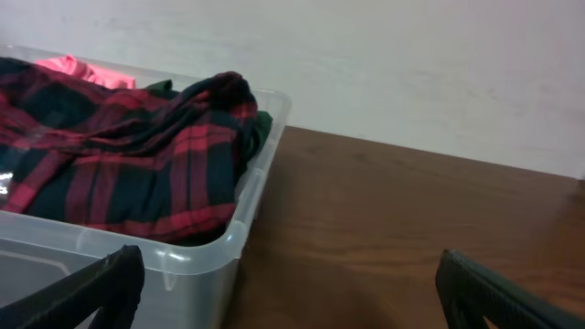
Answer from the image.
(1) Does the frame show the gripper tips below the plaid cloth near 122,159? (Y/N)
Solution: Y.
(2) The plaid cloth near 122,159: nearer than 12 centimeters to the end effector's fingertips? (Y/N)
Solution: N.
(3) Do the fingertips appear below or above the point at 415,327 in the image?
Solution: Above.
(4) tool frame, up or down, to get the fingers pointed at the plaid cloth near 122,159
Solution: Down.
